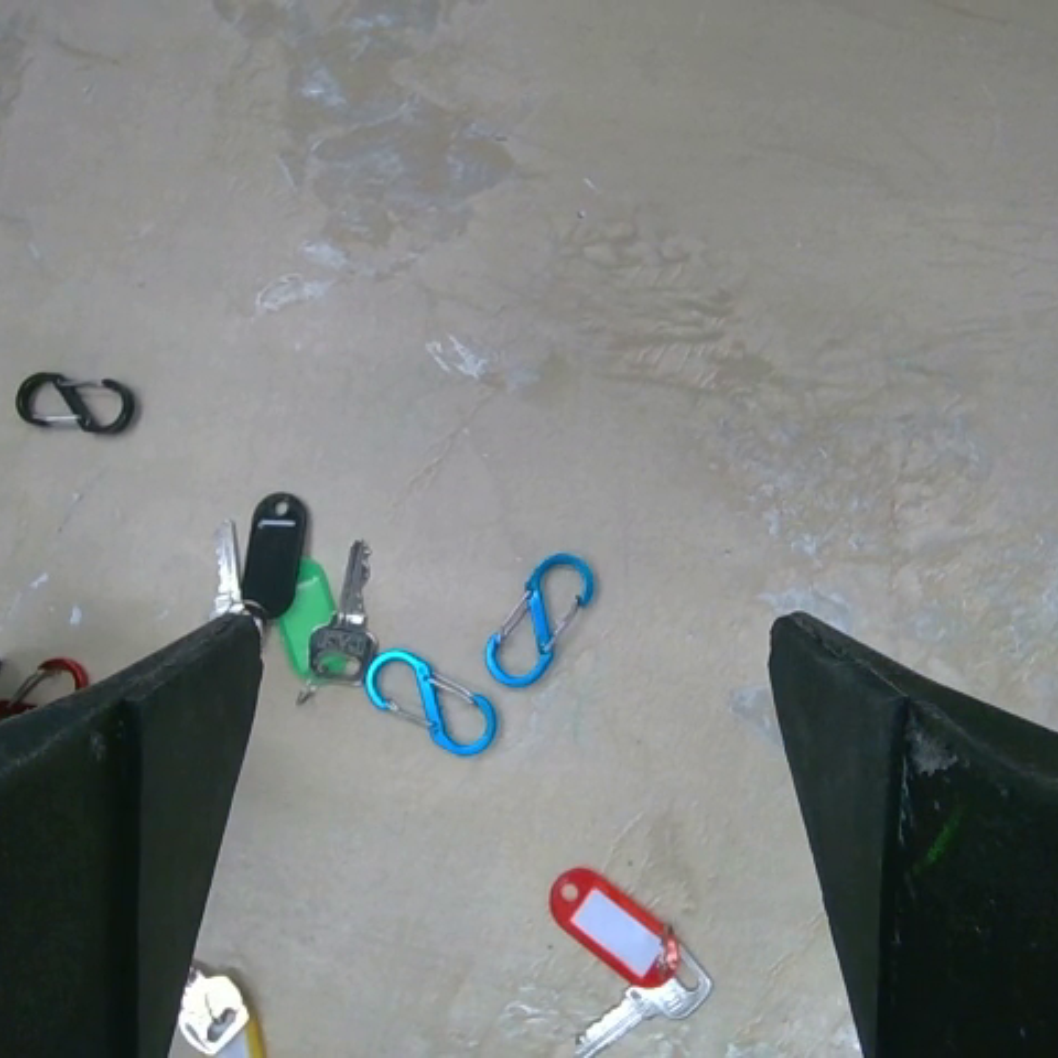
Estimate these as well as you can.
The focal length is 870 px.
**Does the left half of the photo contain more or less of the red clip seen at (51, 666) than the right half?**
more

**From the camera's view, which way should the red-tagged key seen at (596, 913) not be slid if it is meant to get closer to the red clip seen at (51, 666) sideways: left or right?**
right

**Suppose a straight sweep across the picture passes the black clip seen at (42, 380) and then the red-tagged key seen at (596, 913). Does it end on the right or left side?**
right

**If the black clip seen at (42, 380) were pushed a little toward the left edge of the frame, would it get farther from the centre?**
yes

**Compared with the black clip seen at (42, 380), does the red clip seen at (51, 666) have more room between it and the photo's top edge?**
yes

